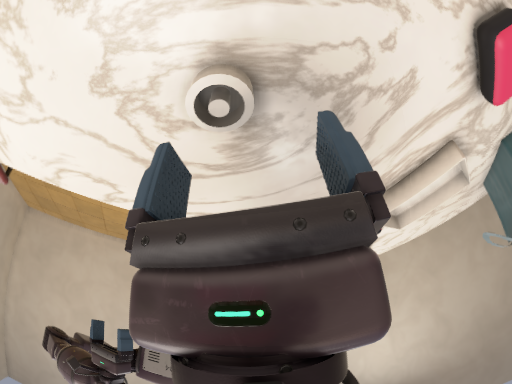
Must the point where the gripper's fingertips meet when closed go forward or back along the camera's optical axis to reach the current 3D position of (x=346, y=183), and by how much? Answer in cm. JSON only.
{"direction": "back", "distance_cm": 4.5}

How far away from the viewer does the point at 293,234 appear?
0.062 meters

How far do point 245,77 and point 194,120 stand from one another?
59 mm

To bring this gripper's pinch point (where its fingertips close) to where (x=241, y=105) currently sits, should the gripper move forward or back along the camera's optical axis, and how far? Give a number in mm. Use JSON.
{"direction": "forward", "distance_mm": 47}

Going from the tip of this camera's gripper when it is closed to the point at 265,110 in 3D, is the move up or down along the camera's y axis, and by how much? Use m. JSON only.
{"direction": "up", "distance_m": 0.053}

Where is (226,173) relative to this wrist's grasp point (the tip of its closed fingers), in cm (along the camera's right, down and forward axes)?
(-3.4, 0.5, 14.3)

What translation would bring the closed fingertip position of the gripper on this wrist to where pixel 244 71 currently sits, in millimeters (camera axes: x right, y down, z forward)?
(-4, -77, 25)

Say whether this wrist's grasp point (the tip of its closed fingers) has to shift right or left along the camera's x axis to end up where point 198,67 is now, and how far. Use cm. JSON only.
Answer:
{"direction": "left", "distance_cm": 4.4}

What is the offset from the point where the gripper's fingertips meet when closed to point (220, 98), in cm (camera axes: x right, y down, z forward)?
(-2.2, -4.6, 1.9)

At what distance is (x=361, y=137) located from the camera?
0.224m

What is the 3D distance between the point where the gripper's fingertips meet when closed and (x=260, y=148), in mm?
111

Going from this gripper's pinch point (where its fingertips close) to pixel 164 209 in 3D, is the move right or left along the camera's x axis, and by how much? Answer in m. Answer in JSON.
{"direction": "left", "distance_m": 0.045}

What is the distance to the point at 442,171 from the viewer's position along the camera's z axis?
228 mm

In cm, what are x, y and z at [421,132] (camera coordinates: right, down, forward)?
(24.6, -8.9, 21.1)

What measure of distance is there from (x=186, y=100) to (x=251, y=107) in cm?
5.6

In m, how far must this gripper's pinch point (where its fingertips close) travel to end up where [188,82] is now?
0.094

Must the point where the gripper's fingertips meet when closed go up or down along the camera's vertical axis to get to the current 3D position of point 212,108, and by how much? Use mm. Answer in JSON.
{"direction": "up", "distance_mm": 39}

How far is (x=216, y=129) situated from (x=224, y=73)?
0.182 feet

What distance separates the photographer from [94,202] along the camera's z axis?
5.146 feet

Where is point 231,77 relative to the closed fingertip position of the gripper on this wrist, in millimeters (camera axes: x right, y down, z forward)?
(-12, -58, 6)
